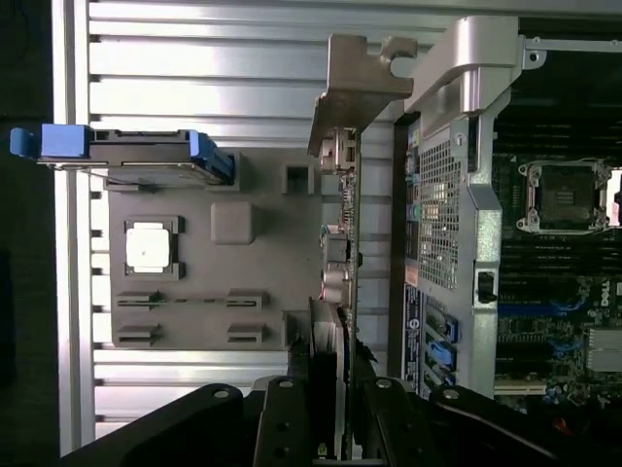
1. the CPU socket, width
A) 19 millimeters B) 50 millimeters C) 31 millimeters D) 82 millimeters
D)
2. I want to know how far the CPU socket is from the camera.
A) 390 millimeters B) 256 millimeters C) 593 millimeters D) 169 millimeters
A)
